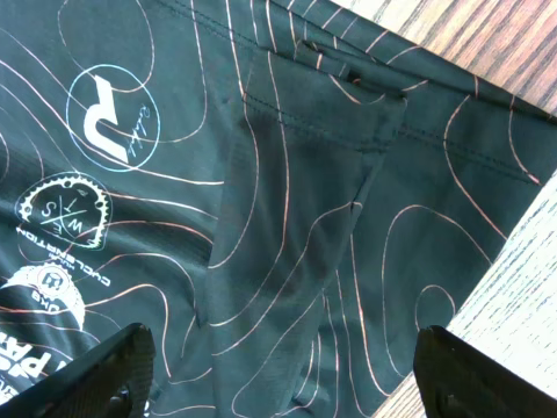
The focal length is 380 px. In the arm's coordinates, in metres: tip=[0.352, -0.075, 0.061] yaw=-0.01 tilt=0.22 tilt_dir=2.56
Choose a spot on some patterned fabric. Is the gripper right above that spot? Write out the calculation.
Patterned fabric: pixel (221, 172)
Going straight down, the gripper lands at: (313, 242)
Error right in the picture: about -0.040 m
Error up in the picture: about 0.028 m
Picture right, in the arm's axes = (cos(yaw), sin(yaw)) = (cos(-0.01), sin(-0.01)) = (1.000, -0.010)
Picture up, in the arm's axes = (-sin(yaw), cos(yaw)) = (0.010, 1.000)
Move = error right * picture right + error up * picture up = -0.040 * (1.000, -0.010) + 0.028 * (0.010, 1.000) = (-0.040, 0.028) m
Target = tip + move = (0.352, -0.075) + (-0.040, 0.028) = (0.312, -0.047) m
Length of the move = sqrt((-0.040)^2 + 0.028^2) = 0.049 m
Lined up (within 0.02 m)? 0.049 >= 0.02, so no
